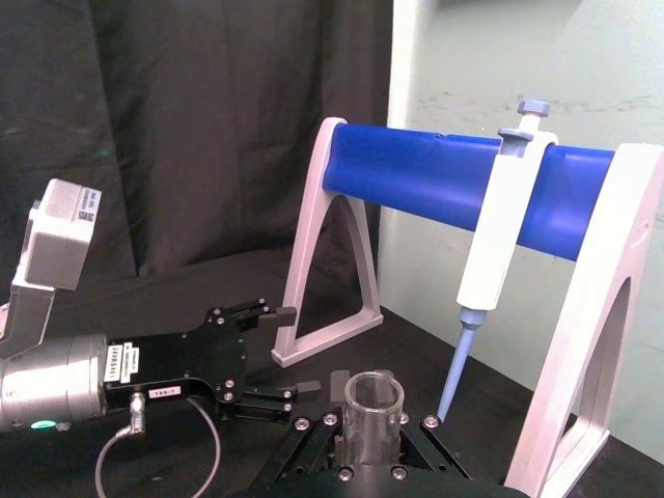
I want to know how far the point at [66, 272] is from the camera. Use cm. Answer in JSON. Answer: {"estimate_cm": 20.1}
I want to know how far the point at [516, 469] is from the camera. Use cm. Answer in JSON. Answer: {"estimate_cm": 27.9}
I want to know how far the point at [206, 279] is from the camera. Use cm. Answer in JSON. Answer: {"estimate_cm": 70.8}
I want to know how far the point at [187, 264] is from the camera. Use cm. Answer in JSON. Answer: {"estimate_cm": 75.6}
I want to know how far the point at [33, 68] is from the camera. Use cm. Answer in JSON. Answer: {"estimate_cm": 53.7}
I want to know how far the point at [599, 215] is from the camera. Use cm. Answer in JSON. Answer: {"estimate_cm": 23.9}
